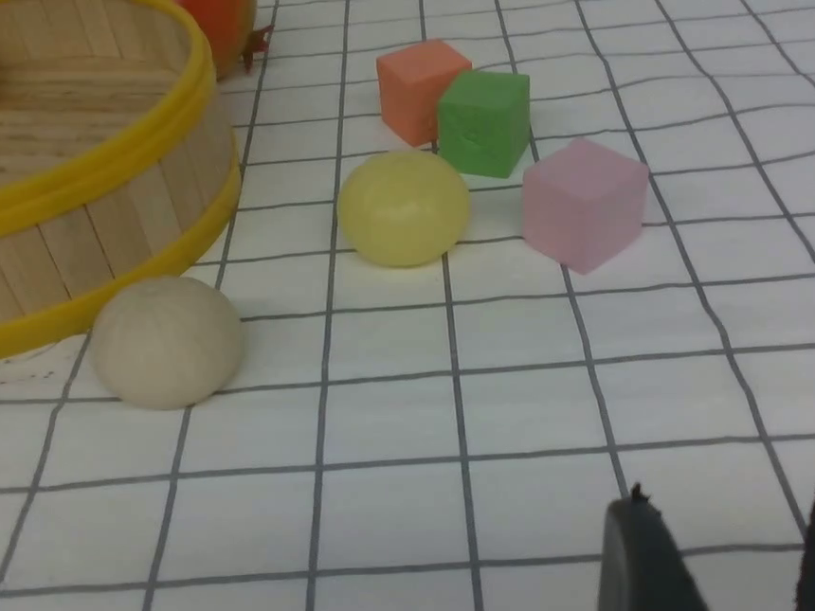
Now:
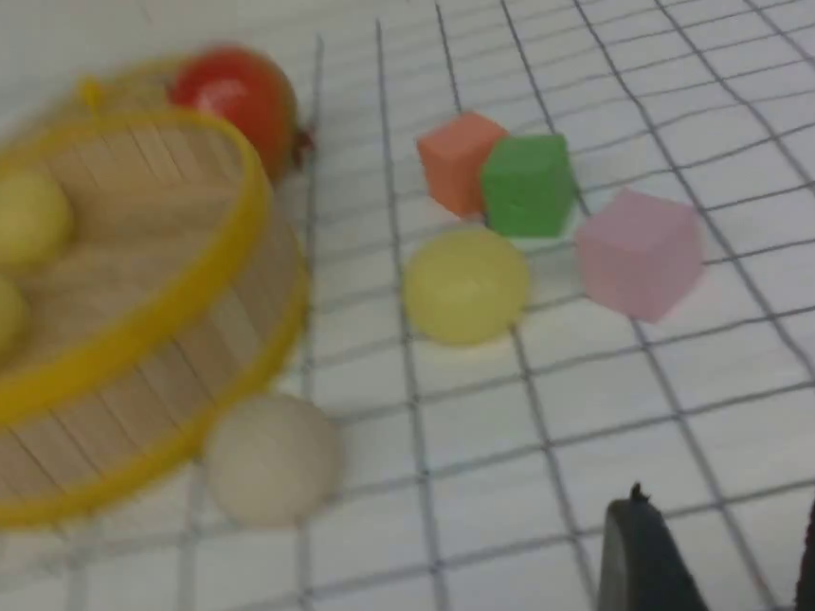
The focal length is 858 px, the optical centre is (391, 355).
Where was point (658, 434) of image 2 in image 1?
[566, 377]
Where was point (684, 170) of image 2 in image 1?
[639, 132]
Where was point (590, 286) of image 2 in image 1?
[526, 226]
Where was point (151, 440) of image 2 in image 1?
[43, 308]
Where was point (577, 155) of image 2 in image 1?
[536, 102]
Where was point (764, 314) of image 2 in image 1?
[690, 280]
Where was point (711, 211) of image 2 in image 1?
[657, 176]
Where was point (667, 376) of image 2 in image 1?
[585, 325]
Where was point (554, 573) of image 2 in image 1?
[439, 489]
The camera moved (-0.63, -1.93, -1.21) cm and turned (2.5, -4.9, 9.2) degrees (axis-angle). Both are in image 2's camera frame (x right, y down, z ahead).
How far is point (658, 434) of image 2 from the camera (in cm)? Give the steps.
Match in image 1: (566, 377)
Lens distortion: small
Without the rotation = (566, 377) rotated by (-2.5, 4.9, -9.2) degrees = (648, 380)
Disparity in y = 380 − 434 = -54 px
Pixels from centre = 380 − 355 = 25 px
Depth = (focal length × move down − pixels from centre × move ahead) / disparity = (858 × (-1.93) − 25 × (-1.21)) / (-54) = (-1655.94 − (-30.25)) / (-54) = -1625.69 / (-54) = 30.1 cm
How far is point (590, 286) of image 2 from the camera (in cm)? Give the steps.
Match in image 1: (526, 226)
Lens distortion: small
Without the rotation = (526, 226) rotated by (-2.5, 4.9, -9.2) degrees = (581, 236)
Disparity in y = 236 − 286 = -50 px
Pixels from centre = 236 − 355 = -119 px
Depth = (focal length × move down − pixels from centre × move ahead) / disparity = (858 × (-1.93) − (-119) × (-1.21)) / (-50) = (-1655.94 − 143.99) / (-50) = -1799.93 / (-50) = 36.0 cm
